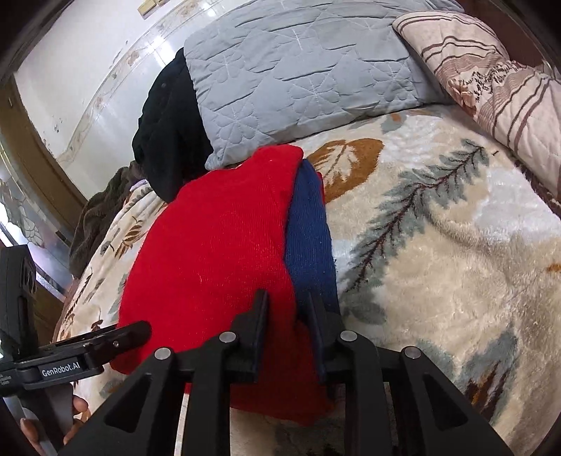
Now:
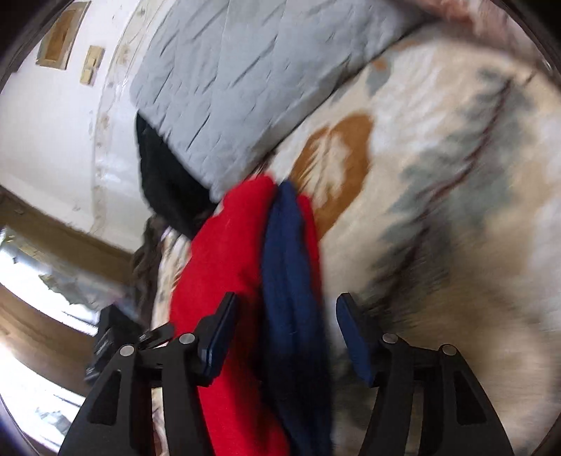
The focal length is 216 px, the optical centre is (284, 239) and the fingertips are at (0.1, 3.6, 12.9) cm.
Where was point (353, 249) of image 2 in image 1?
[353, 212]
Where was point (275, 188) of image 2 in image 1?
[303, 160]
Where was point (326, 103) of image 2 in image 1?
[344, 127]
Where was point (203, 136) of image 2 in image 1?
[237, 105]
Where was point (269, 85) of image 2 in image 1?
[312, 95]
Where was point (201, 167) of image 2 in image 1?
[219, 130]
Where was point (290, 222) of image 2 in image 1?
[313, 182]
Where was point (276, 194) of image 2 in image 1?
[302, 163]
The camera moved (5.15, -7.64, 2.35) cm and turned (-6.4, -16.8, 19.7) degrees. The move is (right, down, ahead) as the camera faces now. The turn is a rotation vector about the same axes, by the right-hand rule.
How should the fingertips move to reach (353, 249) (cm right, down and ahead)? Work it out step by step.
Same point in image 1: (353, 212)
Lens distortion: small
Corrected for the turn = (353, 212) rotated by (6.4, 16.8, -19.7) degrees = (413, 143)
Disparity in y = 143 - 249 = -106 px
Pixels from centre = 143 - 239 = -96 px
Depth = (focal length * move down - pixels from centre * move ahead) / disparity = (216 * (-7.64) - (-96) * 2.35) / (-106) = (-1650.24 - (-225.6)) / (-106) = -1424.64 / (-106) = 13.4 cm
Right of the camera = (x - centre x) * depth / focal length = (353 - 284) * 13.4 / 216 = 4.3 cm
Down from the camera = (y - centre y) * depth / focal length = (249 - 239) * 13.4 / 216 = 0.6 cm
Offset = (right, down, depth) - fingertips = (4.3, 0.6, 13.4) - (0.1, 3.6, 12.9) = (4.2, -3.0, 0.5) cm
Is that point where the fingertips would close? no
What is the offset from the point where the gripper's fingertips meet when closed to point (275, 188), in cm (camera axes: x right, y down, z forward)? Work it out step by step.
Same point in image 1: (303, 160)
Lens distortion: small
Corrected for the turn = (303, 160) rotated by (6.4, 16.8, -19.7) degrees = (336, 113)
Disparity in y = 113 - 188 = -75 px
Pixels from centre = 113 - 239 = -126 px
Depth = (focal length * move down - pixels from centre * move ahead) / disparity = (216 * (-7.64) - (-126) * 2.35) / (-75) = (-1650.24 - (-296.1)) / (-75) = -1354.14 / (-75) = 18.1 cm
Right of the camera = (x - centre x) * depth / focal length = (275 - 284) * 18.1 / 216 = -0.8 cm
Down from the camera = (y - centre y) * depth / focal length = (188 - 239) * 18.1 / 216 = -4.3 cm
Offset = (right, down, depth) - fingertips = (-0.8, -4.3, 18.1) - (0.1, 3.6, 12.9) = (-0.9, -7.9, 5.2) cm
Is that point where the fingertips would close? no
